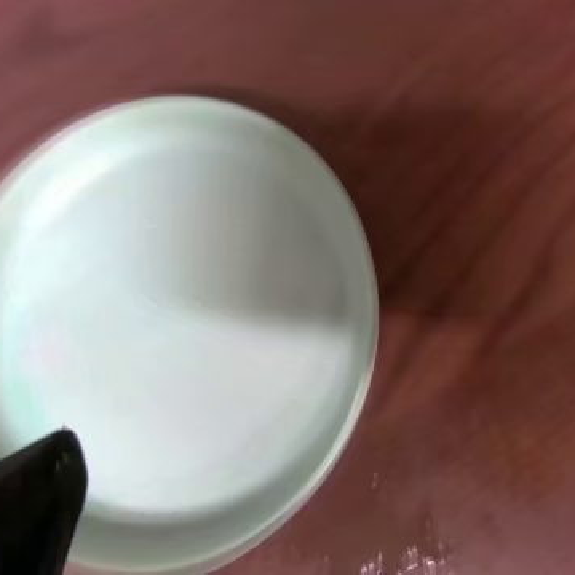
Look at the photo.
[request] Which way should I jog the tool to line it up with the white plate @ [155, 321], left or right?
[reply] The answer is left.
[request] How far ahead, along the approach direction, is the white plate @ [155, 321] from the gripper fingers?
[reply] 12.3 cm more.
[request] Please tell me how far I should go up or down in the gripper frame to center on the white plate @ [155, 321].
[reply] It's 3.5 cm down.
